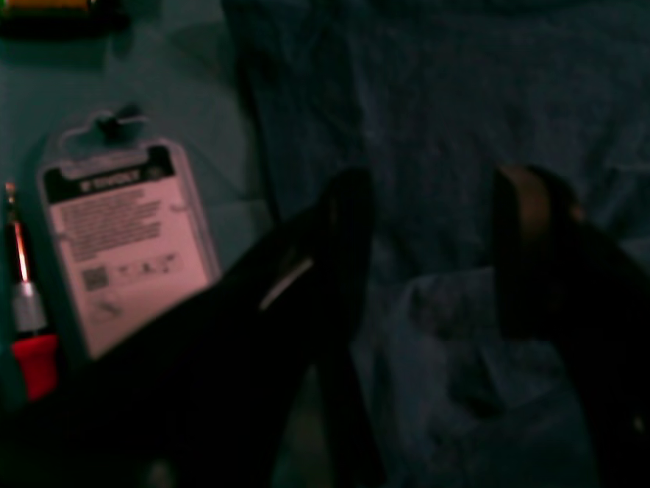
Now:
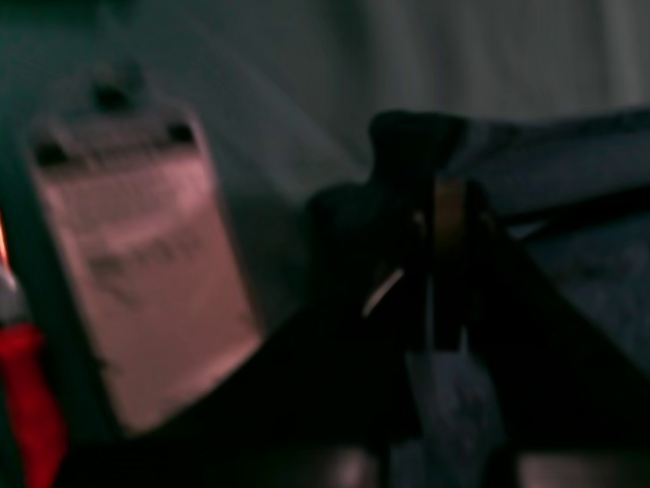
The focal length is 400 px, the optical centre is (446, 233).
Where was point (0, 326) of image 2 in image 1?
[24, 337]
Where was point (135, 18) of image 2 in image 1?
[142, 69]
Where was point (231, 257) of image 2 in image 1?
[205, 273]
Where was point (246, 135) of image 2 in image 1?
[231, 163]
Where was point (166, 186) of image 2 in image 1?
[150, 210]
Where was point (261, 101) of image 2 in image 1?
[245, 132]
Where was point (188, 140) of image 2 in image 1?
[169, 168]
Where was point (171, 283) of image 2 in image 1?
[151, 296]
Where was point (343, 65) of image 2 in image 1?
[320, 93]
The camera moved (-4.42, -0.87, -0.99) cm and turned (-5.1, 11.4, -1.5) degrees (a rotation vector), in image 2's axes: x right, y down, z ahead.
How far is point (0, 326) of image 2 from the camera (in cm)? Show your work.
Same point in image 1: (24, 337)
Lens distortion: too large to triangulate
Depth ≈ 12.4 cm
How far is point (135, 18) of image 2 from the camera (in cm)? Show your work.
Same point in image 1: (142, 69)
Lens distortion: small
Corrected for the turn = (142, 69) rotated by (5.1, -11.4, 1.5) degrees = (-23, -26)
Parallax in x = -23 − 135 = -158 px
Pixels from centre = -23 − 446 = -469 px
Depth = (focal length × move right − pixels from centre × move ahead) ÷ parallax = (400 × (-4.42) − (-469) × (-0.99)) ÷ (-158) = (-1768 − 464.31) ÷ (-158) = -2232.31 ÷ (-158) = 14.1 cm
